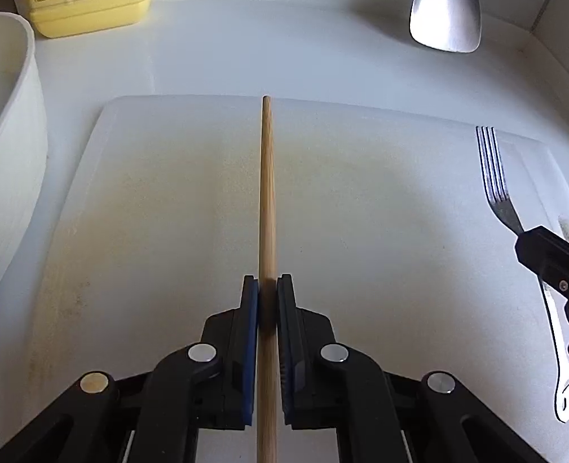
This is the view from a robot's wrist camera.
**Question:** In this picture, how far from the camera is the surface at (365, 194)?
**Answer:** 7.8 inches from the camera.

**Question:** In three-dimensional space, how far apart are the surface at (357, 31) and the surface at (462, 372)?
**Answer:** 13.0 inches

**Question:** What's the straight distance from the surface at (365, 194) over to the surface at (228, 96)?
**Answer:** It comes to 4.6 inches.

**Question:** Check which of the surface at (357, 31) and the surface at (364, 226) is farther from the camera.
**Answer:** I'd go with the surface at (357, 31).

